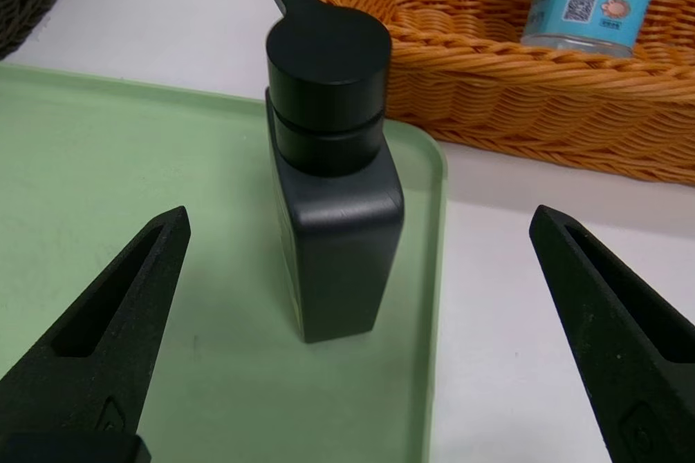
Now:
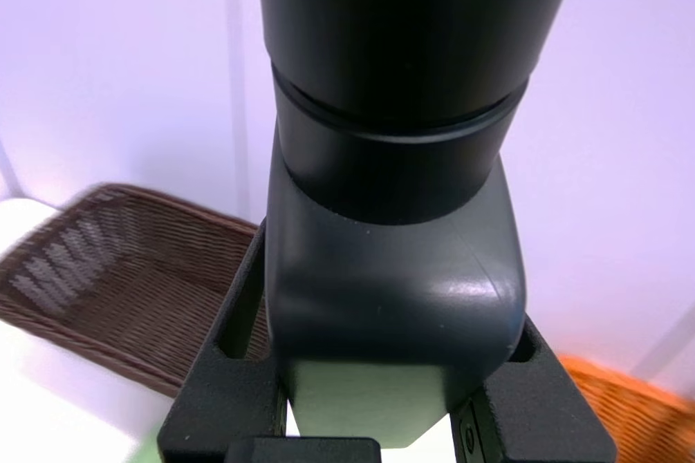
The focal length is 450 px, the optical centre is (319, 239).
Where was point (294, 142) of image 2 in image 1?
on the gripper
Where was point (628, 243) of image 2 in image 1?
out of view
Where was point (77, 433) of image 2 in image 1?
out of view
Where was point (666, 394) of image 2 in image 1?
out of view
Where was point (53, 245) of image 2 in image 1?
out of view
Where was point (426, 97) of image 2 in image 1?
on the gripper
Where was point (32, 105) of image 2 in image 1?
out of view
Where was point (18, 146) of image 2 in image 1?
out of view
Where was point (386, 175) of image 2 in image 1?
on the gripper
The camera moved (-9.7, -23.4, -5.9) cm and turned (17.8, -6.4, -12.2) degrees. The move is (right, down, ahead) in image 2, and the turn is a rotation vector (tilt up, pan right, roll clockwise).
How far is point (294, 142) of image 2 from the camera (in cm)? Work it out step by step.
Match in image 1: it moves with the camera, so can't triangulate
Depth ~ 6.0 cm
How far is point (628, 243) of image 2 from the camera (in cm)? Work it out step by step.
Match in image 1: out of view, so can't triangulate
Depth ~ 32.6 cm
